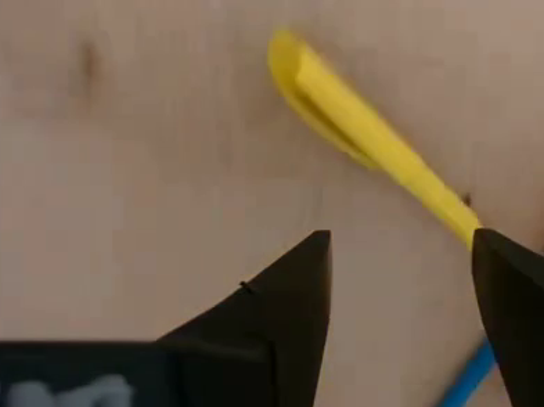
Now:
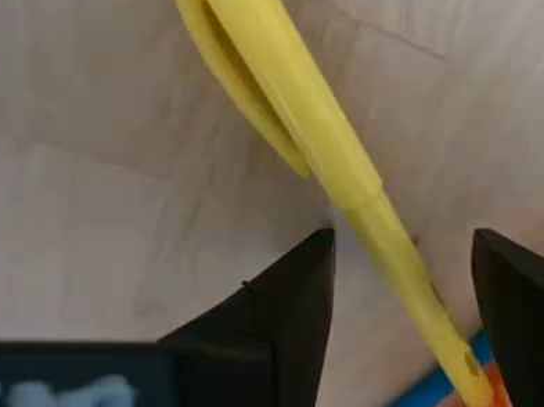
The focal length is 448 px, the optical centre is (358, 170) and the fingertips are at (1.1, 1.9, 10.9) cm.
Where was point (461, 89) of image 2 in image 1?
[466, 76]
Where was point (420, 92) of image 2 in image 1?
[440, 88]
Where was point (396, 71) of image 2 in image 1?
[421, 78]
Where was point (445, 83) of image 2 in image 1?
[454, 75]
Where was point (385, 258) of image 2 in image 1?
[438, 219]
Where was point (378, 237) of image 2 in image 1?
[427, 204]
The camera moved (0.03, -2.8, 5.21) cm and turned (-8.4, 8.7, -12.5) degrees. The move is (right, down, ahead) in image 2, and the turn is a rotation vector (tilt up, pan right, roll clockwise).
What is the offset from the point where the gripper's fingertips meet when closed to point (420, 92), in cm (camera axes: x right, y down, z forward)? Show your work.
Match in image 1: (440, 88)
Lens distortion: small
Without the rotation = (440, 88) rotated by (8.4, -8.7, 12.5) degrees = (396, 33)
Parallax in y = 33 − 92 = -59 px
Pixels from centre = 33 − 170 = -137 px
Depth = (focal length × move down − pixels from centre × move ahead) ÷ parallax = (448 × (-2.8) − (-137) × 5.21) ÷ (-59) = (-1254.4 − (-713.77)) ÷ (-59) = -540.63 ÷ (-59) = 9.2 cm
Right of the camera = (x − centre x) × depth ÷ focal length = (420 − 358) × 9.2 ÷ 448 = 1.3 cm
Down from the camera = (y − centre y) × depth ÷ focal length = (92 − 170) × 9.2 ÷ 448 = -1.6 cm
Offset = (right, down, depth) − fingertips = (1.3, -1.6, 9.2) − (1.1, 1.9, 10.9) = (0.2, -3.5, -1.7) cm
Is that point where the fingertips would close? no
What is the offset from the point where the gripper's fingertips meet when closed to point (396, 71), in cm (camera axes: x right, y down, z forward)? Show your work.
Match in image 1: (421, 78)
Lens distortion: small
Without the rotation = (421, 78) rotated by (8.4, -8.7, 12.5) degrees = (380, 18)
Parallax in y = 18 − 71 = -53 px
Pixels from centre = 18 − 170 = -152 px
Depth = (focal length × move down − pixels from centre × move ahead) ÷ parallax = (448 × (-2.8) − (-152) × 5.21) ÷ (-53) = (-1254.4 − (-791.92)) ÷ (-53) = -462.48 ÷ (-53) = 8.7 cm
Right of the camera = (x − centre x) × depth ÷ focal length = (396 − 358) × 8.7 ÷ 448 = 0.7 cm
Down from the camera = (y − centre y) × depth ÷ focal length = (71 − 170) × 8.7 ÷ 448 = -1.9 cm
Offset = (right, down, depth) − fingertips = (0.7, -1.9, 8.7) − (1.1, 1.9, 10.9) = (-0.4, -3.8, -2.2) cm
Is that point where the fingertips would close? no
